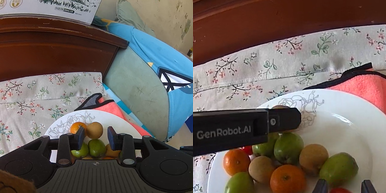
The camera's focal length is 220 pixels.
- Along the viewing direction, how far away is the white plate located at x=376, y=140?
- 0.200 m
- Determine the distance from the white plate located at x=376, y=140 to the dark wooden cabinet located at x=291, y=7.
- 0.244 m
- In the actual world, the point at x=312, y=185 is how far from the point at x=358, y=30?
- 0.258 m
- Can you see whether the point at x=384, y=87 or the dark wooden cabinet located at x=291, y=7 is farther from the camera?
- the dark wooden cabinet located at x=291, y=7
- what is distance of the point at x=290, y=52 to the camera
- 0.348 m
